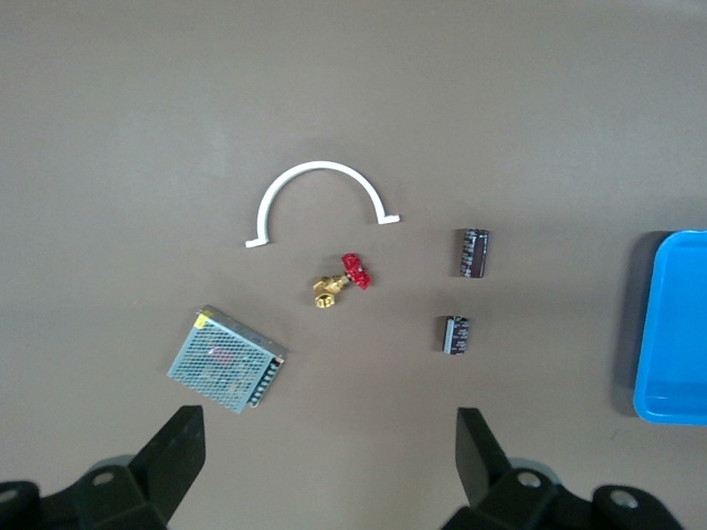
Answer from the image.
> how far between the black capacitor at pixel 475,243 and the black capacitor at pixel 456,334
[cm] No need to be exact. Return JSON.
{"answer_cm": 12}
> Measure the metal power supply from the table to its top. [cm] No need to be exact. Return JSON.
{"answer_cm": 3}
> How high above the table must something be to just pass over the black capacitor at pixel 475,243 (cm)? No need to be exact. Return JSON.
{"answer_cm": 3}
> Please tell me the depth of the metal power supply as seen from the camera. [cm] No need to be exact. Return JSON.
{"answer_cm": 57}
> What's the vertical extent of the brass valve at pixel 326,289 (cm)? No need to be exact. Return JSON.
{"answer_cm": 5}
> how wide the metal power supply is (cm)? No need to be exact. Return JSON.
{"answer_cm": 13}
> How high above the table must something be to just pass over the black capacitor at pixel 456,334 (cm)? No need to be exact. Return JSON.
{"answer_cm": 3}
